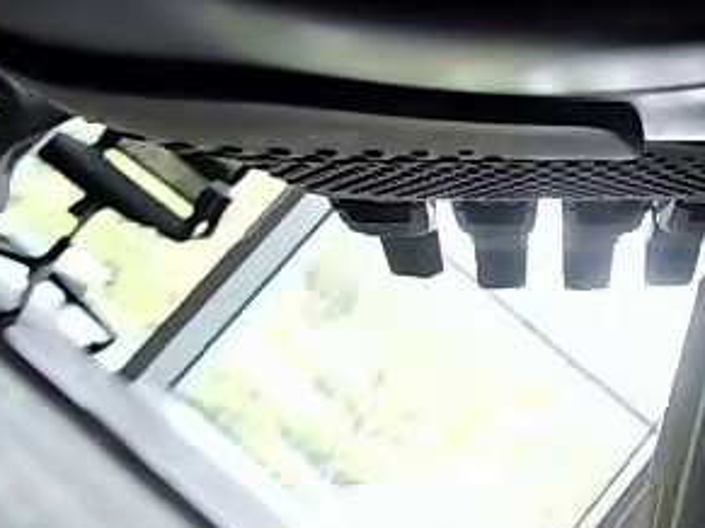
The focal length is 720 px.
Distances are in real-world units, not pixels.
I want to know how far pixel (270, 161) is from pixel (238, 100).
2.0 cm
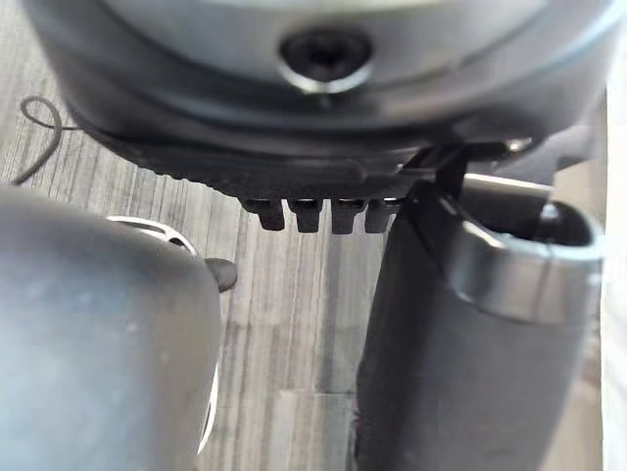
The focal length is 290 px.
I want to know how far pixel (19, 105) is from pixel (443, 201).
83.1 cm
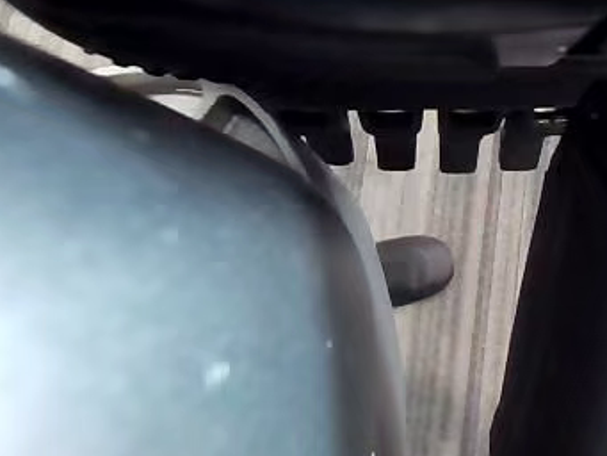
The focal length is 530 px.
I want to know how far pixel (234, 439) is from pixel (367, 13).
5.3 cm
